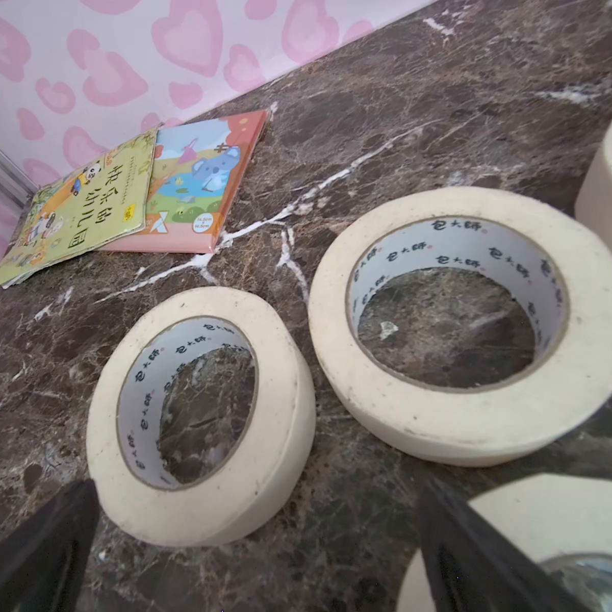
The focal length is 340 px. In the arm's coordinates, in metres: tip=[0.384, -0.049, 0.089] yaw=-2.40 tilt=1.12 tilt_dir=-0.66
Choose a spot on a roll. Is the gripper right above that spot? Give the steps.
Roll: at (212, 511)
Where the gripper would land: (311, 524)
Gap right in the image ≈ -0.032 m
Gap up in the image ≈ 0.002 m
Image right, in the arm's axes = (cos(yaw), sin(yaw)) = (cos(-2.40), sin(-2.40)) = (-0.737, -0.675)
Image up, in the arm's axes = (-sin(yaw), cos(yaw)) = (0.675, -0.737)
Move = gap right × image right + gap up × image up = -0.032 × (-0.737, -0.675) + 0.002 × (0.675, -0.737) = (0.025, 0.020) m
Goal = tip + move = (0.384, -0.049) + (0.025, 0.020) = (0.409, -0.029) m
Length of the move = √(0.025² + 0.020²) = 0.032 m
Lined up (within 0.02 m)? 0.032 ≥ 0.02, so no
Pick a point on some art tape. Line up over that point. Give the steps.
Art tape: at (607, 524)
Where the gripper would land: (311, 524)
Gap right in the image ≈ 0.092 m
Gap up in the image ≈ -0.006 m
Image right, in the arm's axes = (cos(yaw), sin(yaw)) = (cos(-2.40), sin(-2.40)) = (-0.737, -0.675)
Image up, in the arm's axes = (-sin(yaw), cos(yaw)) = (0.675, -0.737)
Move = gap right × image right + gap up × image up = 0.092 × (-0.737, -0.675) + (-0.006) × (0.675, -0.737) = (-0.072, -0.058) m
Goal = tip + move = (0.384, -0.049) + (-0.072, -0.058) = (0.312, -0.107) m
Length of the move = √((-0.072)² + (-0.058)²) = 0.092 m
Lined up before the move (within 0.02 m)? 0.092 ≥ 0.02, so no
